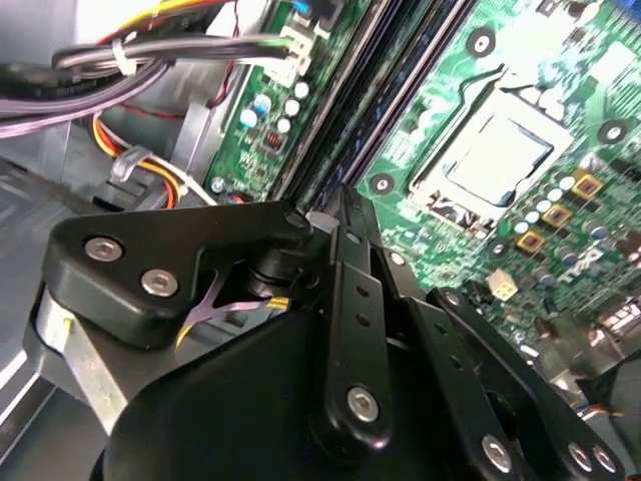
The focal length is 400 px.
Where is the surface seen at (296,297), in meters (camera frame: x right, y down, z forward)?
(-0.006, 0.017, 0.115)

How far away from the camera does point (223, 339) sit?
0.28 metres

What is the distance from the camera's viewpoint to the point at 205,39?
0.413ft

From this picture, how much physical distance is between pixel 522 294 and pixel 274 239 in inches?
7.27

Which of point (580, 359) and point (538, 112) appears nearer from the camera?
point (538, 112)

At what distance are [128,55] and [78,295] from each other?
87mm

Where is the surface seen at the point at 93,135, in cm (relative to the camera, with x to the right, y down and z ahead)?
(-9.5, -4.3, 16.6)

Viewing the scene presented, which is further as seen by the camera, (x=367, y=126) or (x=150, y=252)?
(x=367, y=126)

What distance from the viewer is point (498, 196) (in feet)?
0.64

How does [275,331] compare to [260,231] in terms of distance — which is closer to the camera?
[275,331]

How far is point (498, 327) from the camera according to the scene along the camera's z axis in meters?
0.25

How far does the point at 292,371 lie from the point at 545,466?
57 mm

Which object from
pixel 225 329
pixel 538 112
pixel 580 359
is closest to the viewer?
pixel 538 112

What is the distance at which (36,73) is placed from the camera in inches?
4.82

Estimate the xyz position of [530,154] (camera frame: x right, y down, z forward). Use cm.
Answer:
(9.7, -3.8, 18.2)

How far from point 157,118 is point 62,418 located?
0.15m

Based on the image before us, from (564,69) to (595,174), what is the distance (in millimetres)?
54

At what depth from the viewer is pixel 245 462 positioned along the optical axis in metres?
0.06

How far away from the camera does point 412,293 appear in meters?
0.12

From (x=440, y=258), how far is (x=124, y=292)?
0.19 meters

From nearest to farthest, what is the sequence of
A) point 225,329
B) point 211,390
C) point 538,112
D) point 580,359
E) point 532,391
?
1. point 211,390
2. point 532,391
3. point 538,112
4. point 580,359
5. point 225,329

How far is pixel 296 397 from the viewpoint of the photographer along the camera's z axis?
6.9cm

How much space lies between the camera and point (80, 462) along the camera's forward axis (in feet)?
0.58
